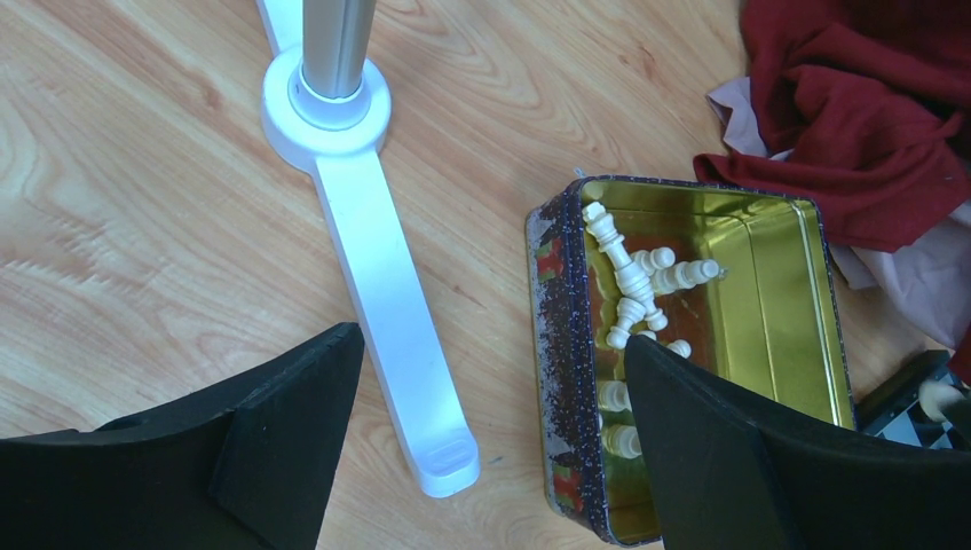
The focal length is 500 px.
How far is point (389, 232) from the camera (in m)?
0.23
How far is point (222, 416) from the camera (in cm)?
7.8
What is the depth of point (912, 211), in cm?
30.7
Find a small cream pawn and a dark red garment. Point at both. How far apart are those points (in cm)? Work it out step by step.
Small cream pawn: at (632, 312), depth ~ 27.4 cm
Dark red garment: at (861, 63), depth ~ 30.9 cm
Offset in the image plane ~ 22.0 cm
Depth offset = 30.9 - 27.4 = 3.5 cm
Distance = sqrt(offset in the image plane**2 + depth offset**2) = sqrt(22.0**2 + 3.5**2) = 22.3 cm
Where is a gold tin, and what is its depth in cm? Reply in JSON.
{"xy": [757, 321], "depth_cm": 32.8}
